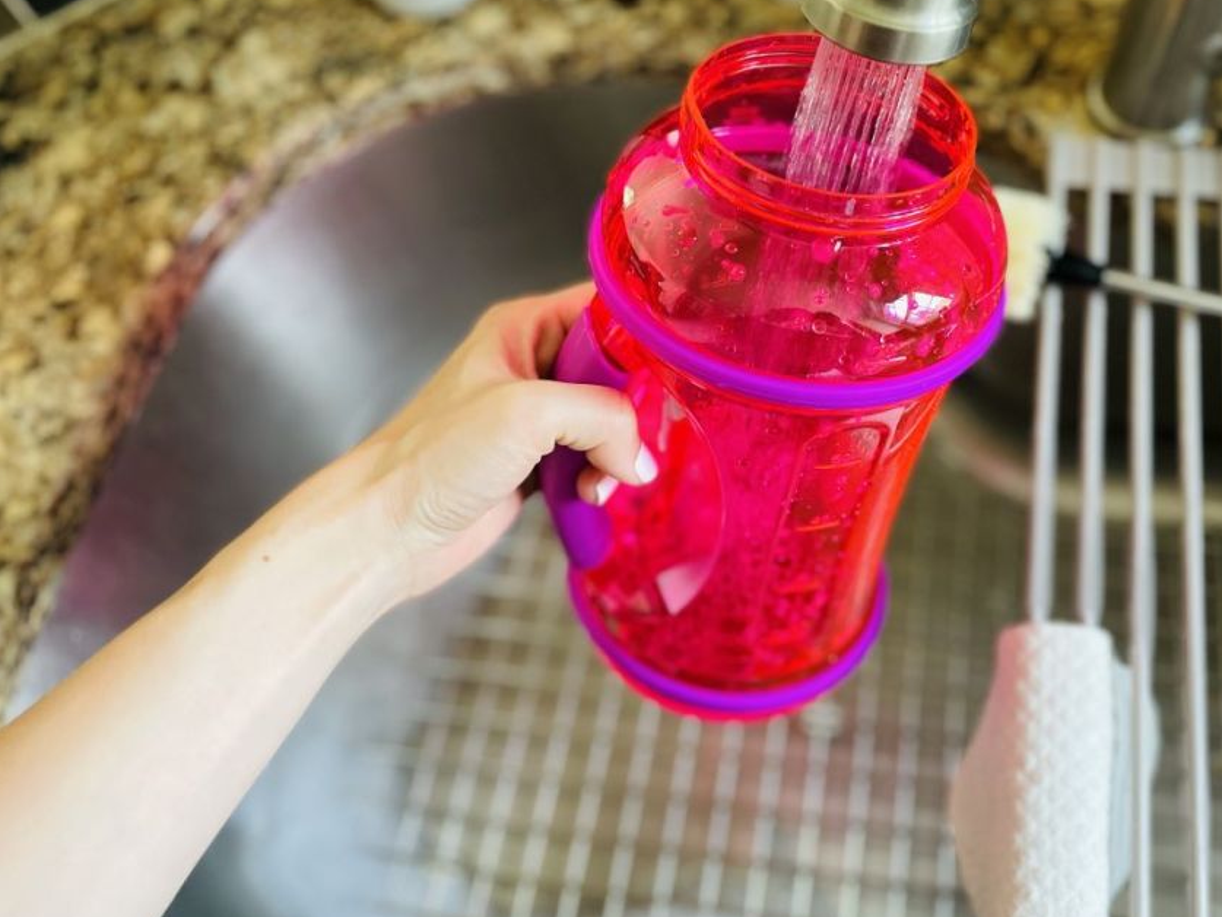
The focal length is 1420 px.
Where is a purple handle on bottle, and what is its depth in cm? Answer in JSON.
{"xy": [570, 462], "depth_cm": 52.2}
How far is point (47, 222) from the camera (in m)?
0.689
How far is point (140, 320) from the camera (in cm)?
66.4
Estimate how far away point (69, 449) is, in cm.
62.0
